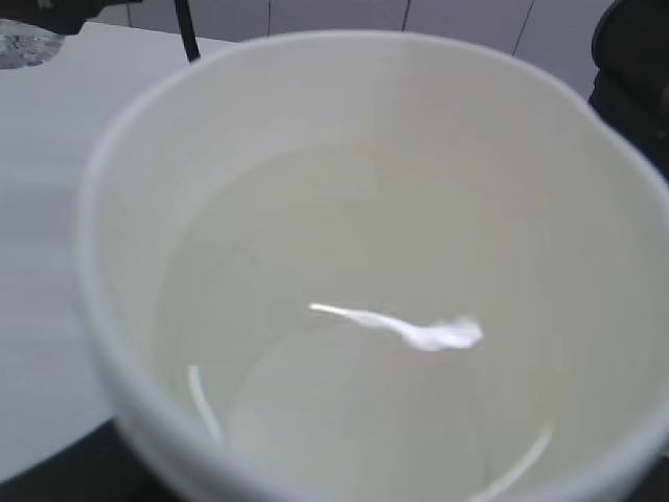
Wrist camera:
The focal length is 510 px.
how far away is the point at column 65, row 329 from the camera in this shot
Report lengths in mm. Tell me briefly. Close to 306 millimeters.
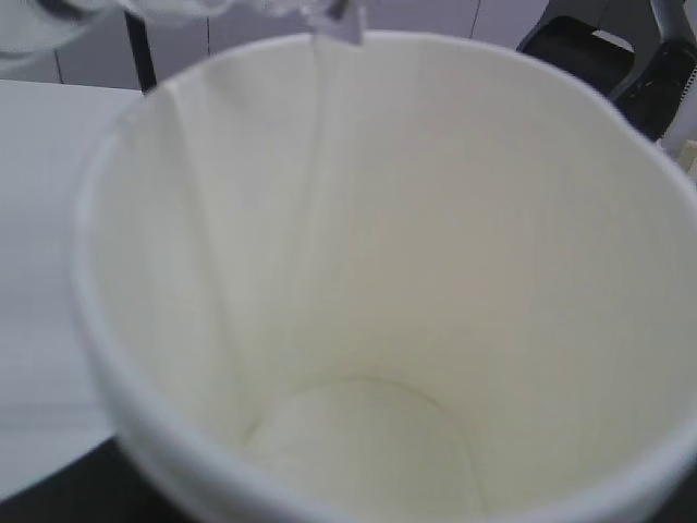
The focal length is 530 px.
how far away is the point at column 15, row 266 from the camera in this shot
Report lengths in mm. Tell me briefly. Close to 380 millimeters.
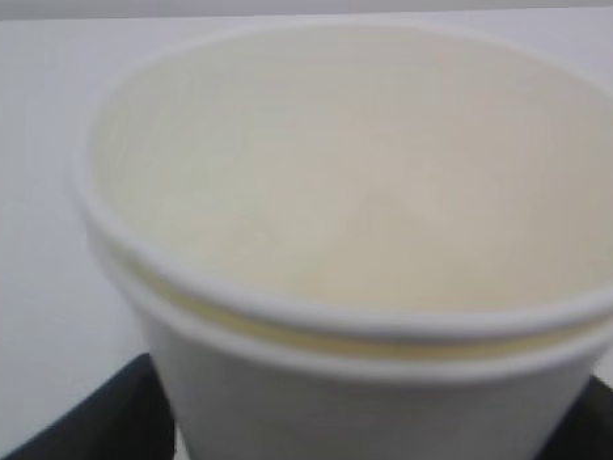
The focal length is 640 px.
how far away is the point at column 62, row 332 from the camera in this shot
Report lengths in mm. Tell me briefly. Close to 172 millimeters.
